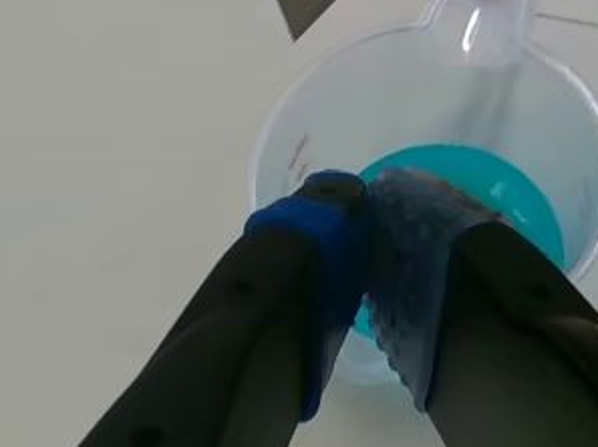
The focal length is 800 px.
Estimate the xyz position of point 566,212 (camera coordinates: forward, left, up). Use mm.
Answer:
(234, -79, 3)

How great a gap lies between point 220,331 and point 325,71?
152mm

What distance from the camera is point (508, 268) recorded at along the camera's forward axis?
0.098m

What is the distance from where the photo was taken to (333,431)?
10.38 inches

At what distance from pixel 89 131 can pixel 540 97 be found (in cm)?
19.2

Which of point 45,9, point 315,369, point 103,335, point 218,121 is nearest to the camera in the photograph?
point 315,369

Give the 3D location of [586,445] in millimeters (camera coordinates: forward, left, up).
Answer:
(76, -27, -21)

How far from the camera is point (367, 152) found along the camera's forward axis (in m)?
0.265

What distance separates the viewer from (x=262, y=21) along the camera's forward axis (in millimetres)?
337

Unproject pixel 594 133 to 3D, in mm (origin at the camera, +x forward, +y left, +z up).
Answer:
(202, -76, 23)

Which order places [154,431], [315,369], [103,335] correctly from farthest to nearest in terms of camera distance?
[103,335] → [315,369] → [154,431]

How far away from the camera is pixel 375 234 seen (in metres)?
0.126

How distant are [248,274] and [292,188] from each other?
5.45 inches

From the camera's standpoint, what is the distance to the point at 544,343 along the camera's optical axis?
0.274 ft

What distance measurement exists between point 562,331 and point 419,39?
0.155 metres

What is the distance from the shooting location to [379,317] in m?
0.129

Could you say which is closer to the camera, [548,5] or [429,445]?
[429,445]

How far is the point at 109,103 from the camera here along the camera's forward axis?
1.106 feet

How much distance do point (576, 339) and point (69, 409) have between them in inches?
9.40

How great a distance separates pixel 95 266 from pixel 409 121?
0.134 m

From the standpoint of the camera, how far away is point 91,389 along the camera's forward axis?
0.288 metres

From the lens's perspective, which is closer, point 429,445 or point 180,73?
point 429,445

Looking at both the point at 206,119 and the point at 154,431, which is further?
the point at 206,119
